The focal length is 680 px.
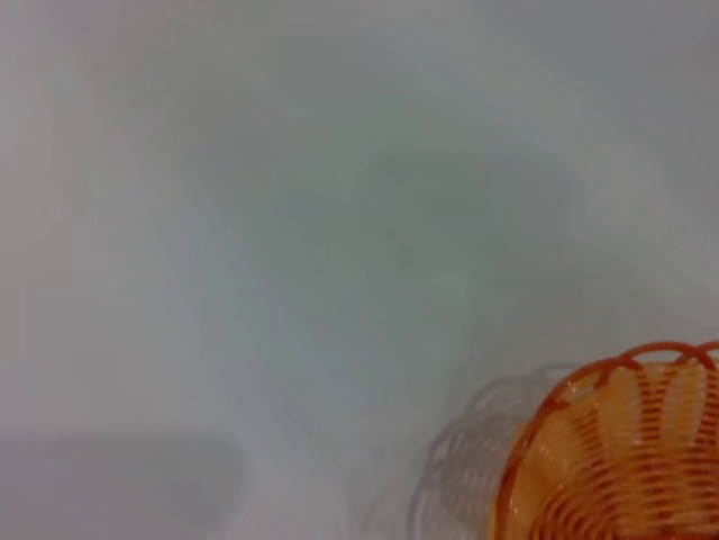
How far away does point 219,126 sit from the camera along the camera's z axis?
31.4 cm

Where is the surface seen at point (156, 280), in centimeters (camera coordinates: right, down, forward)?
(-7.8, 0.3, 27.3)

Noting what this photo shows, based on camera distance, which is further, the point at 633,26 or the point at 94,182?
the point at 633,26

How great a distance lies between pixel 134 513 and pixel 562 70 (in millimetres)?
306

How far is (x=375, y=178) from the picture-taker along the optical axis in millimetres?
319

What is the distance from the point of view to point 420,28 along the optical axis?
37.0 centimetres

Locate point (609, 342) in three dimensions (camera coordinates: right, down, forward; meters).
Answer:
(0.114, 0.031, 0.305)

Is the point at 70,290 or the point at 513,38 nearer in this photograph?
the point at 70,290

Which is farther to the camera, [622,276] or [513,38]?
[513,38]

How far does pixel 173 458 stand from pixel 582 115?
26.8cm

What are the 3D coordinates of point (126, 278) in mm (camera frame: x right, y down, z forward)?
(-89, 2, 271)

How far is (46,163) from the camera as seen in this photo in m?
0.29

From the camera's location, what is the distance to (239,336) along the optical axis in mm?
270

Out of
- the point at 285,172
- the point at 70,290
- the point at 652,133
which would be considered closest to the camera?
the point at 70,290

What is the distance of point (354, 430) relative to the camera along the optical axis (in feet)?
0.86

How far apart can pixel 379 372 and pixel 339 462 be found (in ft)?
0.13

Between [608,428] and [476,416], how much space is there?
0.161 feet

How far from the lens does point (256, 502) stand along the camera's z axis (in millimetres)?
243

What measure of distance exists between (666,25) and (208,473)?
0.37 metres

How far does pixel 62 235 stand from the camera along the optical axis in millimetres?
274

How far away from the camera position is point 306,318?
279mm

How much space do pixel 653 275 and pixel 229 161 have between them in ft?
0.67

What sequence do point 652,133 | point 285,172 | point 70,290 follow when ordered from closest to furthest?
1. point 70,290
2. point 285,172
3. point 652,133
